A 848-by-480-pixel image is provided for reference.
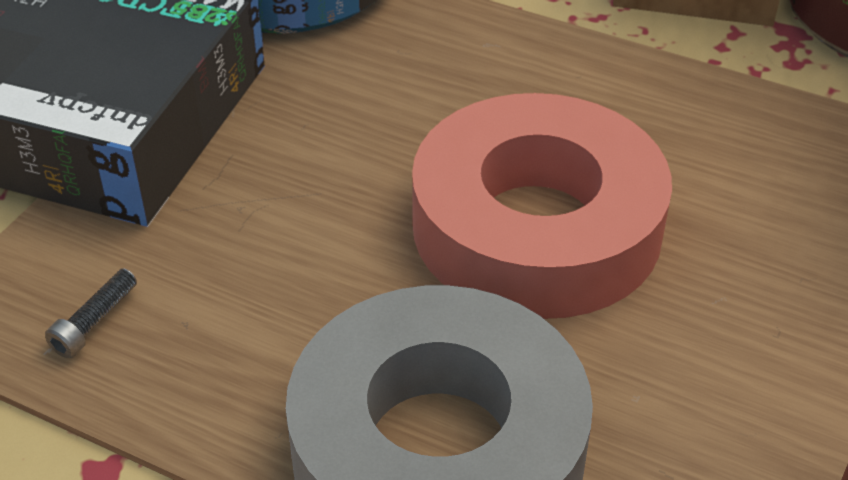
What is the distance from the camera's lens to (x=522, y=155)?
351mm

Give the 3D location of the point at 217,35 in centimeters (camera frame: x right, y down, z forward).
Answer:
(-5.9, -5.8, 36.2)

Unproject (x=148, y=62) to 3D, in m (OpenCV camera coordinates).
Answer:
(-0.076, -0.049, 0.353)

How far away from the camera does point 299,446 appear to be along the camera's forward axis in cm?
27.3

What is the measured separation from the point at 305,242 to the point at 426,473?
0.095 meters

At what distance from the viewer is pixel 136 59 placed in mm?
354

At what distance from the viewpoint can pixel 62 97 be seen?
342 millimetres

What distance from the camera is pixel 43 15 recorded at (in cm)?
36.9

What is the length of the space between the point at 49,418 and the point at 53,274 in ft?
0.155

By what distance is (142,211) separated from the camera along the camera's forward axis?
0.343 metres

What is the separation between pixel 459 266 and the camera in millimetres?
322

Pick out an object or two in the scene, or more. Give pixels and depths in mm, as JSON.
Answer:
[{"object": "bolt", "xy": [88, 315], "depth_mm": 316}]

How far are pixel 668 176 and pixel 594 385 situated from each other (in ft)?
0.203

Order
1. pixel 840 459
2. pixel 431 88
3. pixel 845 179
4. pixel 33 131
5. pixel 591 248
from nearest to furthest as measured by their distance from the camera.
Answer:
pixel 840 459 < pixel 591 248 < pixel 33 131 < pixel 845 179 < pixel 431 88

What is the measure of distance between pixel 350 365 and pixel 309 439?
22 millimetres

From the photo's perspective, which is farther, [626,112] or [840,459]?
[626,112]

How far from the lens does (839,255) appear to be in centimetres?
34.1

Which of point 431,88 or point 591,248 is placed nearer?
point 591,248
